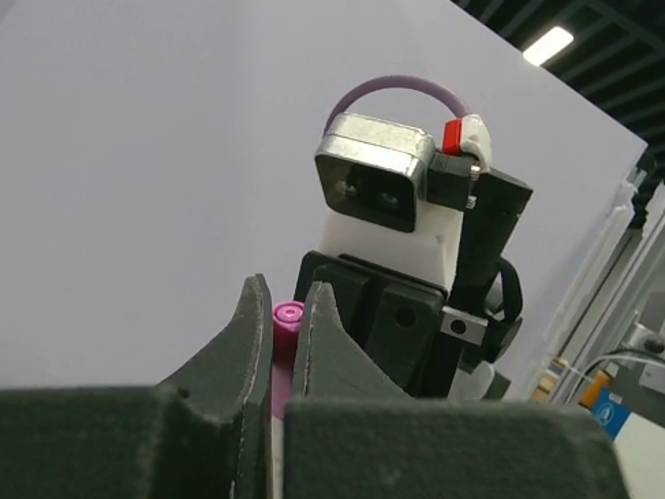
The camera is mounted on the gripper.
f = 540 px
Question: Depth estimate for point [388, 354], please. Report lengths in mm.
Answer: Its depth is about 200 millimeters.

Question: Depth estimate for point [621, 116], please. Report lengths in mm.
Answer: Its depth is about 3245 millimeters.

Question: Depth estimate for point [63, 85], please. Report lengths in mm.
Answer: Its depth is about 821 millimeters.

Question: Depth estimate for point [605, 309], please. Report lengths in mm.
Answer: Its depth is about 800 millimeters.

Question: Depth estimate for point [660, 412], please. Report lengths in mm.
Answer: Its depth is about 771 millimeters.

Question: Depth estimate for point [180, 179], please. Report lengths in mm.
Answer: Its depth is about 835 millimeters.

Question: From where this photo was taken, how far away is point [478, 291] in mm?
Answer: I'd estimate 286 millimeters.

